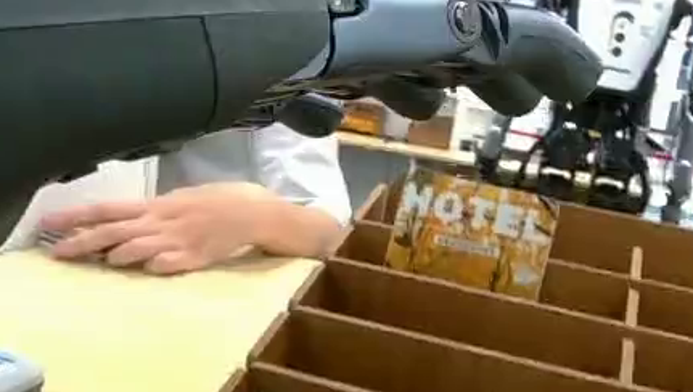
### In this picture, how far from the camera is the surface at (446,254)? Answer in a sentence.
I'd say 9.1 inches.

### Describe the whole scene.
A dark robotic hand reaches across the top of the view, above a brown divided tray with a yellow-brown printed item standing in one of its slots. A person in a light-coloured sleeve rests a hand on a pale yellow surface to the left. More robotic equipment and some shelves or tables are blurred in the background.

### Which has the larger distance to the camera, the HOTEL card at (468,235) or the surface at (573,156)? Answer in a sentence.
My answer is the surface at (573,156).

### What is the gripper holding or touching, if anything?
Nothing that can be seen

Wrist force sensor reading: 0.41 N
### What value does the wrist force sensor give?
The wrist force sensor reads 0.41 N.

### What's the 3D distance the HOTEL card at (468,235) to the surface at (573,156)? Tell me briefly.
Somewhere around 74.8 inches.

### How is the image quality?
The picture is brightly lit but soft and somewhat blurry, with washed-out areas.

